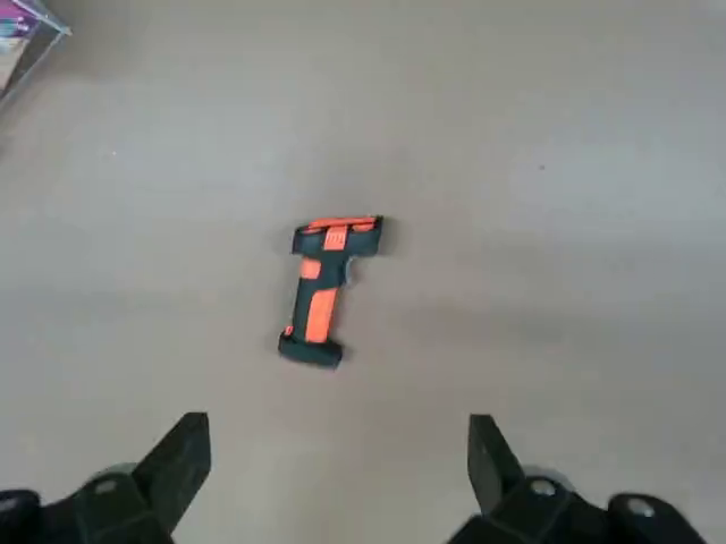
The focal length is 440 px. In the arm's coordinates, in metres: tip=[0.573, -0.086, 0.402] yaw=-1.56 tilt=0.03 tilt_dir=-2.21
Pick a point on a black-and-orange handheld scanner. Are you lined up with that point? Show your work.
Black-and-orange handheld scanner: pixel (326, 243)
Where the gripper would land: (356, 273)
Offset right in the image ≈ -0.032 m
Offset up in the image ≈ 0.041 m
Image right, in the arm's axes = (cos(yaw), sin(yaw)) = (cos(-1.56), sin(-1.56)) = (0.011, -1.000)
Image up, in the arm's axes = (-sin(yaw), cos(yaw)) = (1.000, 0.011)
Move = offset right × image right + offset up × image up = -0.032 × (0.011, -1.000) + 0.041 × (1.000, 0.011) = (0.041, 0.032) m
Target = tip + move = (0.573, -0.086) + (0.041, 0.032) = (0.614, -0.054) m
Distance to move = √(0.041² + 0.032²) = 0.052 m
Lined up (within 0.02 m)? 0.052 ≥ 0.02, so no
